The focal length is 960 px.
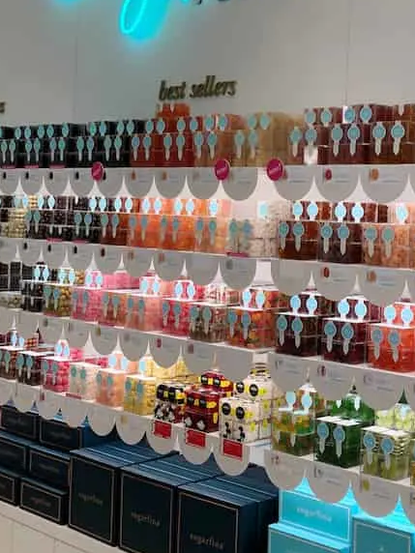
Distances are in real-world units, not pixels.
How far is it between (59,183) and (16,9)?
1279 mm

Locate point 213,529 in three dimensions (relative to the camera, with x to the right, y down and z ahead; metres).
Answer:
(0.02, 0.88, 3.42)

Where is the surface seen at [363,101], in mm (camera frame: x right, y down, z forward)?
(535, -601, 3229)

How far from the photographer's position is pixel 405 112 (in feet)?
9.06

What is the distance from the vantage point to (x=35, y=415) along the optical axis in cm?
448

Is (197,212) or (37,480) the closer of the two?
(197,212)

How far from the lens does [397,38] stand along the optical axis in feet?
10.2

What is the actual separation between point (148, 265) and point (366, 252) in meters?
0.98

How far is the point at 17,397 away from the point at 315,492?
1.75 m

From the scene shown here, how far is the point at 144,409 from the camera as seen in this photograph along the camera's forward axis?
3.67 m

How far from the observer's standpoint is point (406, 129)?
272 centimetres

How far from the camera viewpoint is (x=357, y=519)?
301cm

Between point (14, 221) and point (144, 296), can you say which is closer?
point (144, 296)

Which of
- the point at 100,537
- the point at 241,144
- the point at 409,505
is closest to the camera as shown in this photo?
the point at 409,505

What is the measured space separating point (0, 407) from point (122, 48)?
72.1 inches

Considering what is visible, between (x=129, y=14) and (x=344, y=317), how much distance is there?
5.95ft

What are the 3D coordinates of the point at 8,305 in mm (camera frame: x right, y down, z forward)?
(-872, 121, 4289)

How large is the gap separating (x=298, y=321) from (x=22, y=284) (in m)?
1.65

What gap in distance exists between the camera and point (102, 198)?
12.8ft

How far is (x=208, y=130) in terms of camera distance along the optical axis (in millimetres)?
3307

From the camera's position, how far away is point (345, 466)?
293 centimetres

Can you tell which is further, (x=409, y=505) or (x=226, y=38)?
(x=226, y=38)

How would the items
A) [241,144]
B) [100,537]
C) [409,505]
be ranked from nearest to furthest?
[409,505]
[241,144]
[100,537]
